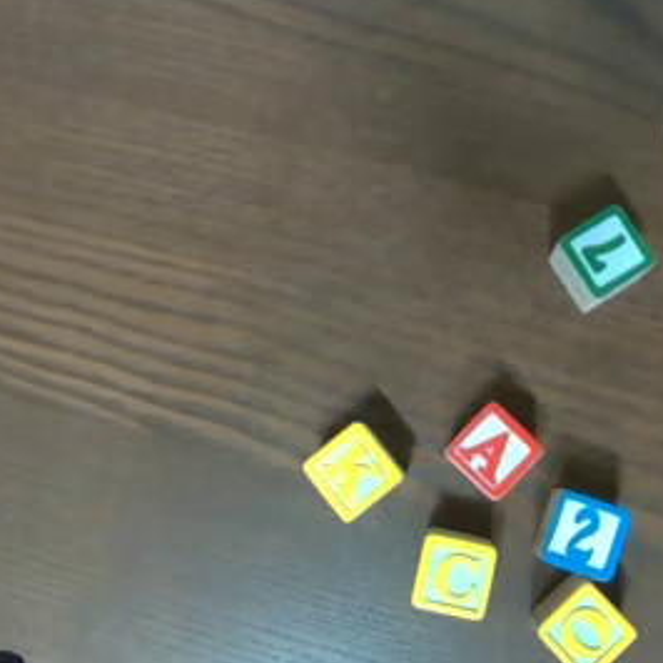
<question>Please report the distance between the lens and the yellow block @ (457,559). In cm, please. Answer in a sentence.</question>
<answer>Looking through the camera, the yellow block @ (457,559) is about 32.4 centimeters away.</answer>
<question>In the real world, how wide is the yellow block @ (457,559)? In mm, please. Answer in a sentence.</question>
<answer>Edge to edge, the yellow block @ (457,559) spans 30 millimeters.</answer>
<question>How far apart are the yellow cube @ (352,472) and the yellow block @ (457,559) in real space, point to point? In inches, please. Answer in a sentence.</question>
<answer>The vector from the yellow cube @ (352,472) to the yellow block @ (457,559) has a length of 2.1 inches.</answer>
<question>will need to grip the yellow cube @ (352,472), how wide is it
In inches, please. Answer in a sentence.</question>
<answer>To grasp the yellow cube @ (352,472), the gripper must open about 1.2 inches.</answer>
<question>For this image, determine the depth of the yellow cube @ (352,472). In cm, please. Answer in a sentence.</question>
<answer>The distance from the camera to the yellow cube @ (352,472) is 32.7 centimeters.</answer>
